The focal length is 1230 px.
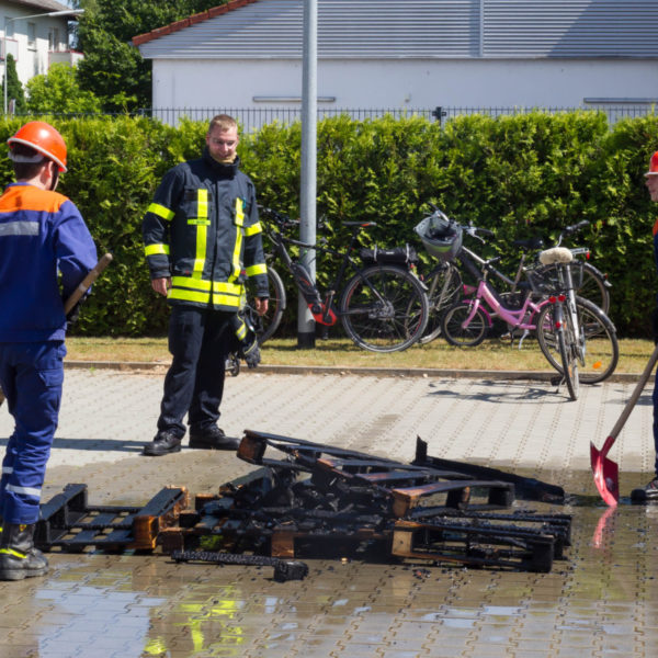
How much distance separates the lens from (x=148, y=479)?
751 cm

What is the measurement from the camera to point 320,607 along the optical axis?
5.03 meters

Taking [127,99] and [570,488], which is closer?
[570,488]

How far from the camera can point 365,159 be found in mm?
14312

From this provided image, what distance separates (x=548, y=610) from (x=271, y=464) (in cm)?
171

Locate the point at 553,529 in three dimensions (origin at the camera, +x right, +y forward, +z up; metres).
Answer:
(1.08, 5.97, -0.97)

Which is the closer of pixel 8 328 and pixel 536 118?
pixel 8 328

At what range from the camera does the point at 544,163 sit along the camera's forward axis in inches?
560

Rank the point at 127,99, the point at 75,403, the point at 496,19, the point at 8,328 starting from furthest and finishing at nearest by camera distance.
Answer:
1. the point at 127,99
2. the point at 496,19
3. the point at 75,403
4. the point at 8,328

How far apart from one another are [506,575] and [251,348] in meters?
4.09

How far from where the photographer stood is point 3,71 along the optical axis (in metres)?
72.8

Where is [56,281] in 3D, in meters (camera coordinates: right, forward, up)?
(-1.21, 5.48, 0.21)

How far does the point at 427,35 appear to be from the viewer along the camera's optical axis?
37.8 meters

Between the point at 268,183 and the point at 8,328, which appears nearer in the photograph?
the point at 8,328

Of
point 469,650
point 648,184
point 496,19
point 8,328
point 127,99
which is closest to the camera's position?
point 469,650

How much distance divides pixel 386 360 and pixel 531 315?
5.39 feet

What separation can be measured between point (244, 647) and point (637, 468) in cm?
414

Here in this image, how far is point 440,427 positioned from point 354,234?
15.7ft

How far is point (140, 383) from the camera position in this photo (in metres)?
11.6

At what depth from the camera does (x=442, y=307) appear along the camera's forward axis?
13.8 meters

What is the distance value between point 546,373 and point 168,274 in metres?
4.75

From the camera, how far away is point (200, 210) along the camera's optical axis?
27.0ft

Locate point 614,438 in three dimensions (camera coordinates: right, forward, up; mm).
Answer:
(1680, 7262, -642)
